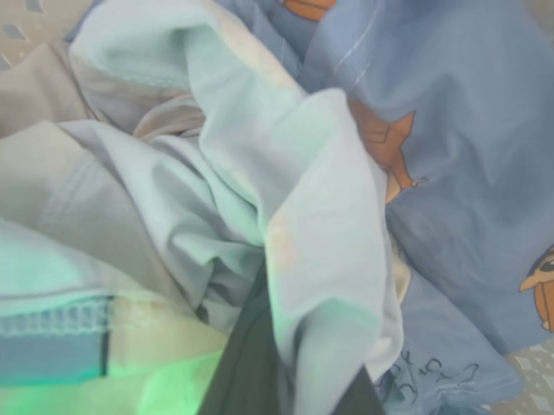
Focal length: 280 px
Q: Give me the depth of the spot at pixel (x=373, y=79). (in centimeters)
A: Around 6.3 centimeters
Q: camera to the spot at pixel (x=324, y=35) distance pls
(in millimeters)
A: Around 63 millimeters
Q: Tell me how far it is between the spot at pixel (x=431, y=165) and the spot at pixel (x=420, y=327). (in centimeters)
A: Around 6.2 centimeters
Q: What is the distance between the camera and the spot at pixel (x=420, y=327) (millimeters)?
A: Around 99 millimeters
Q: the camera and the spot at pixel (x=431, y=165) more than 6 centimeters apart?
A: Yes
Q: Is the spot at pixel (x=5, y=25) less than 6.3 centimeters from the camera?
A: No
